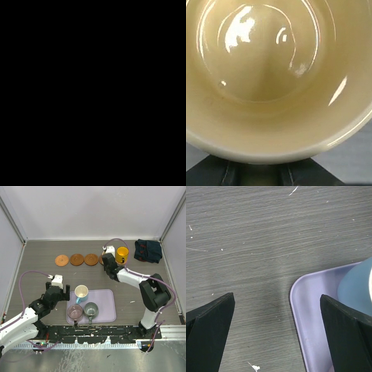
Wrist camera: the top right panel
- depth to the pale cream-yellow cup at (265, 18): 5.3 inches
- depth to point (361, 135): 9.7 inches
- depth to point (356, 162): 9.5 inches
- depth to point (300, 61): 5.4 inches
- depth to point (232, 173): 3.5 inches
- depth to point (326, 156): 9.4 inches
